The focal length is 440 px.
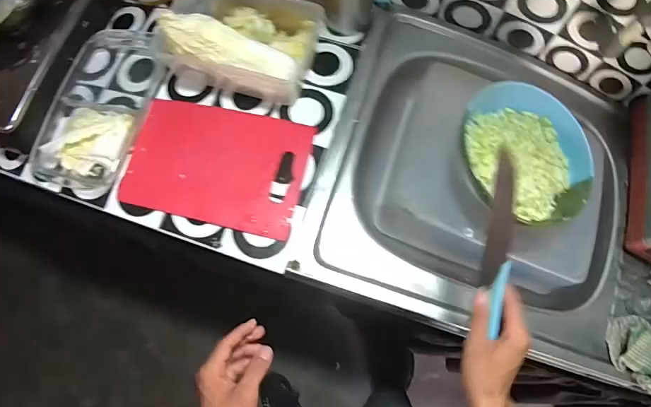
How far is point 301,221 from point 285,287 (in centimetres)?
64.9

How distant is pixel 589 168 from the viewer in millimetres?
544

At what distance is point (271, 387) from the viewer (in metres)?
1.266

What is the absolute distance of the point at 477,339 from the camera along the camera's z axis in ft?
1.330

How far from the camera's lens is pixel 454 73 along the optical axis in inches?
25.96

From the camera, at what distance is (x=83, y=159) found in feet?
2.067

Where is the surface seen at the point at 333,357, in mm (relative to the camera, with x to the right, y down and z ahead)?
(30, 473, 1290)

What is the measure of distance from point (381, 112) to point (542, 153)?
0.271 meters

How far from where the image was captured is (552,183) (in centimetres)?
57.9

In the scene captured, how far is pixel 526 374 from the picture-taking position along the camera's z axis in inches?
29.03

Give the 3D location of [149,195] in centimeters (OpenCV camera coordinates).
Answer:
(-27.0, -1.7, 63.4)

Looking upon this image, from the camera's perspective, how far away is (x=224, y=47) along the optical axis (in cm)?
57.6

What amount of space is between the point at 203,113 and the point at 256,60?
5.54 inches

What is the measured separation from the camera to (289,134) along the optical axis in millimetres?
662

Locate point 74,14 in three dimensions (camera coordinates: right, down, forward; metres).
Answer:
(-0.411, -0.339, 0.602)

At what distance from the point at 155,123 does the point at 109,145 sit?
8.9 cm
